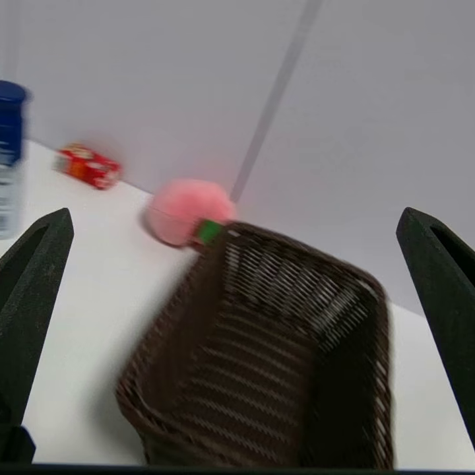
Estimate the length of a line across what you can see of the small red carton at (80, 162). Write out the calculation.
Real span ≈ 10.3 cm
Endpoints: (56, 151), (118, 180)
Span in the image = √((118 - 56)² + (180 - 151)²) = 68 px
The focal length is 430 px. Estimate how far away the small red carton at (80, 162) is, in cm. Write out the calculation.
Depth = focal length · real span / span in the image = 430 · 10.3 / 68 = 65.1 cm
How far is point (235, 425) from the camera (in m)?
0.400
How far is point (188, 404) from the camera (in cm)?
40.3
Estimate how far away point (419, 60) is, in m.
0.487
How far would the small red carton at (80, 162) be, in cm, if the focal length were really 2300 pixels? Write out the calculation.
Depth = focal length · real span / span in the image = 2300 · 10.3 / 68 = 348.4 cm
